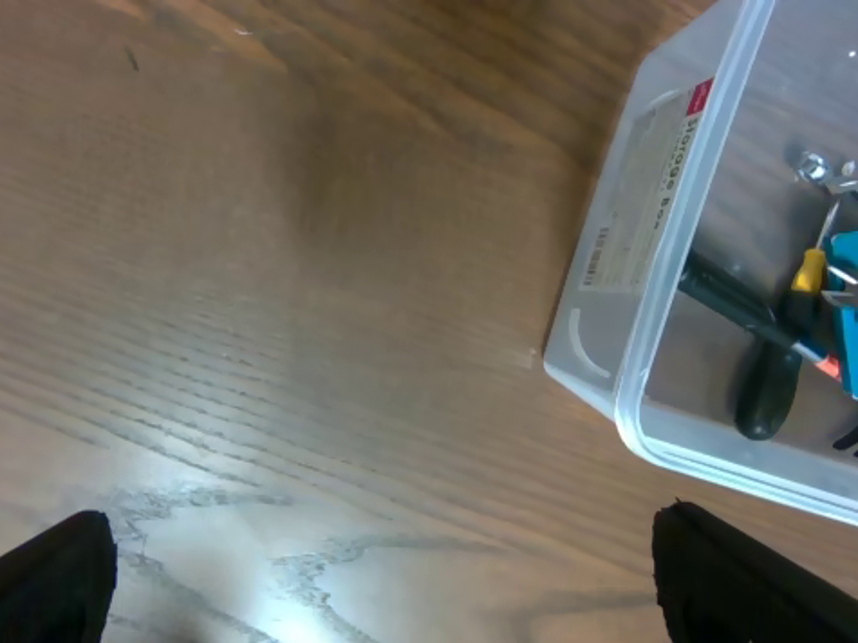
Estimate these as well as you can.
Measured sideways from the fingers, the position of the container at [615, 369] is 7.0 cm to the right.
The along-axis distance from the fingertips to the container at [615, 369] works out to 9.8 cm.
